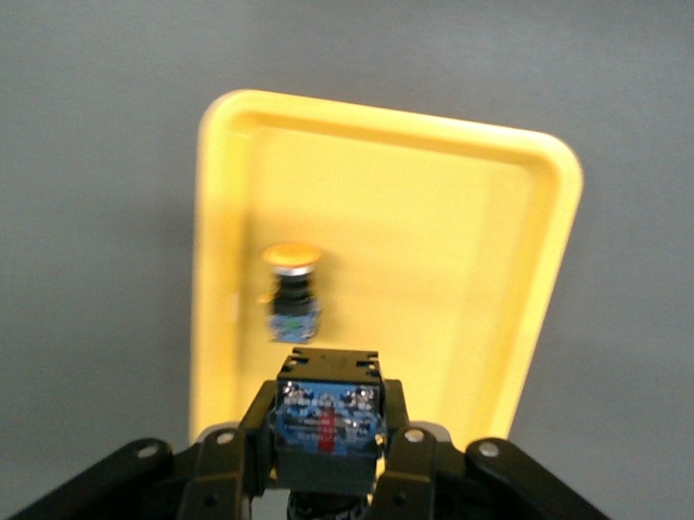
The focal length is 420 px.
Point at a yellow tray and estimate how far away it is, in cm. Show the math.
Position in the image: (439, 219)
Opposite edges: (195, 263), (555, 278)
Size in pixels = √((555 − 195)² + (278 − 263)²) = 360 px
Physical size ≈ 27.0 cm
Distance = focal length × physical size / size in pixels = 420 × 27.0 / 360 = 31.5 cm
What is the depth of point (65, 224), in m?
0.371
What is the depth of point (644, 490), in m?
0.368
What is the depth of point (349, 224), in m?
0.334
